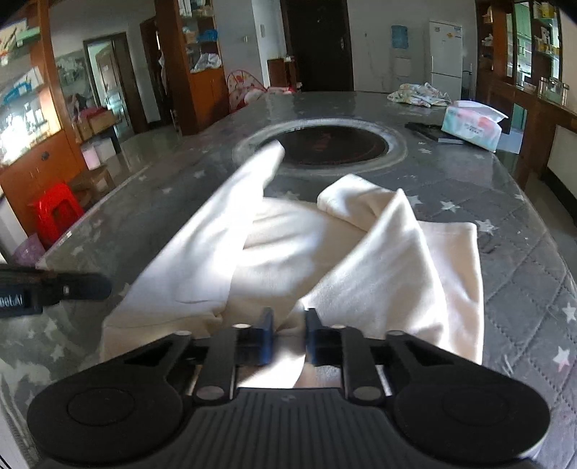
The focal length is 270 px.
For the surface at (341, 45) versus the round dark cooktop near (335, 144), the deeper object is the surface at (341, 45).
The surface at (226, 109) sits 3.44 m from the camera.
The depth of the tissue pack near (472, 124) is 0.37 m.
